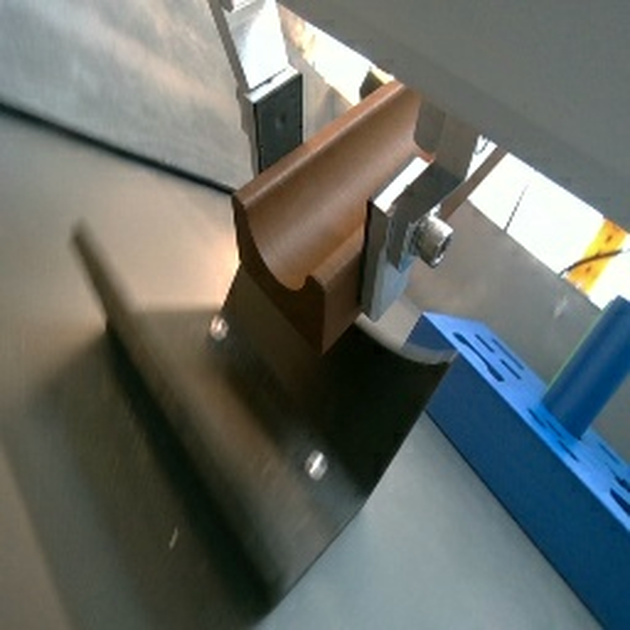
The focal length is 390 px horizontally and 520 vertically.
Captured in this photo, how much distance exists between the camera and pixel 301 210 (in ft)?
0.472

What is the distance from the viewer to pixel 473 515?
10.10 inches

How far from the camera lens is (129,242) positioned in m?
0.238

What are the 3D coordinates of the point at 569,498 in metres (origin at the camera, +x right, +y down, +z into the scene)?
(0.185, 0.097, 0.268)

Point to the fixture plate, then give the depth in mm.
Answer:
[222,468], 147 mm

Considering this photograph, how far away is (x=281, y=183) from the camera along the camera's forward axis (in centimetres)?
13.9

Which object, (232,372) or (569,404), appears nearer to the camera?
(232,372)

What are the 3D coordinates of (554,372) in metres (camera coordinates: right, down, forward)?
(0.331, 0.058, 0.511)

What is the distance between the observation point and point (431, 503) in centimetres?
23.7

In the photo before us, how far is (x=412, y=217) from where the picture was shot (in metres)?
0.102

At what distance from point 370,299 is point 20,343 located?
0.131 metres

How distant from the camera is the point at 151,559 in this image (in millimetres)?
118

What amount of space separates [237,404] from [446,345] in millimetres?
206

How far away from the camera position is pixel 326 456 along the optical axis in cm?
19.4

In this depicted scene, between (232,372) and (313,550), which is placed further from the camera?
(232,372)

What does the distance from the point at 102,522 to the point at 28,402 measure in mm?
43

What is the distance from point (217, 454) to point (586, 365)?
13.70 inches

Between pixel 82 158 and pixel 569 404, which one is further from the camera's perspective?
pixel 569 404
